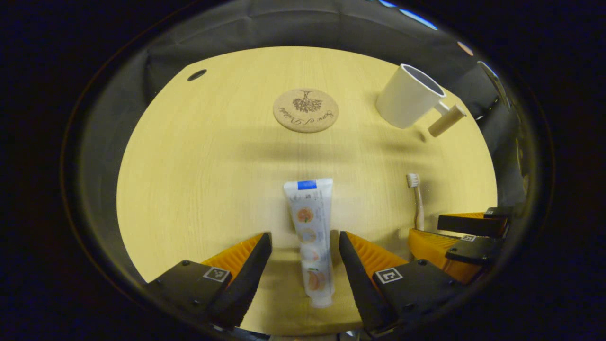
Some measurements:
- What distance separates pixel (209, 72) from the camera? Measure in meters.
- That's 0.201 m.
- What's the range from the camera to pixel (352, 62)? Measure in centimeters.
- The camera is 22.3 cm from pixel (352, 62).
